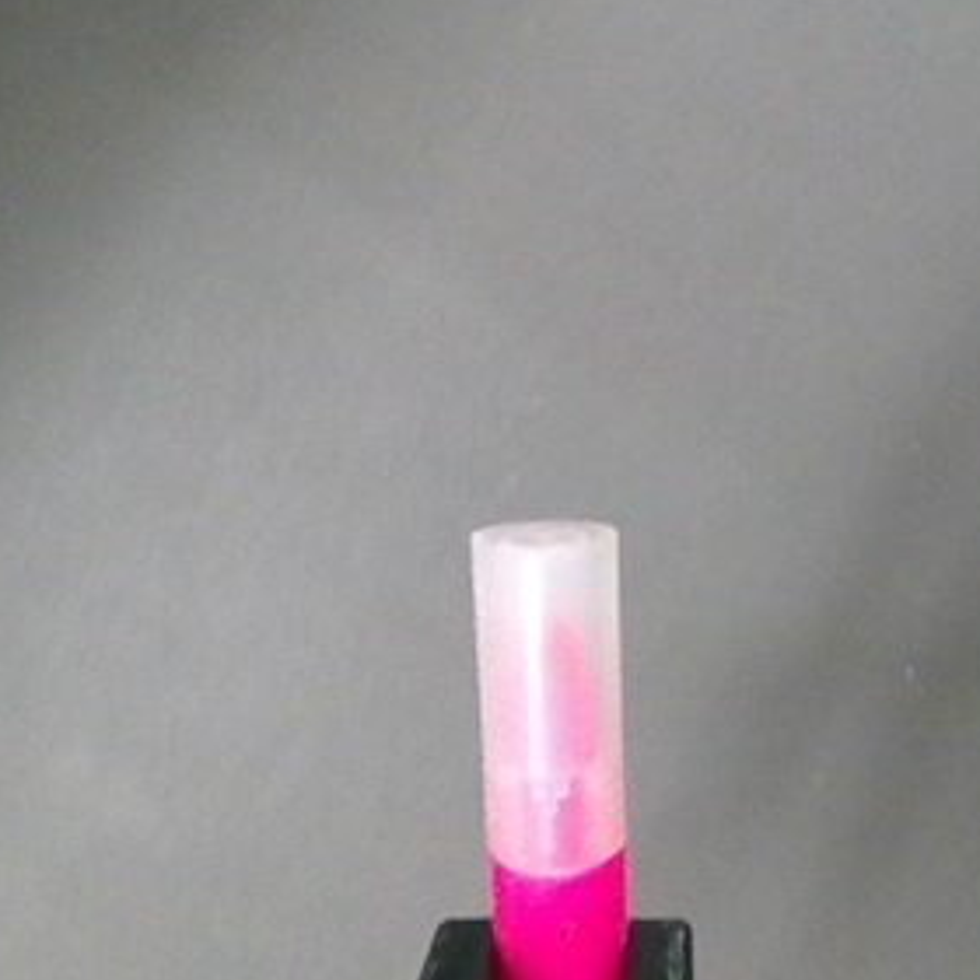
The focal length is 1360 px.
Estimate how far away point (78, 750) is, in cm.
45.6
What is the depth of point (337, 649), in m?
0.465
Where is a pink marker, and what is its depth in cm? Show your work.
Position in the image: (551, 708)
Endpoints: (499, 948), (625, 944)
Size in the image = √((625 − 499)² + (948 − 944)²) = 126 px
Actual size ≈ 1.4 cm
Depth = focal length × actual size / size in the image = 1360 × 1.4 / 126 = 15.1 cm
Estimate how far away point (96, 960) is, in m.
0.455
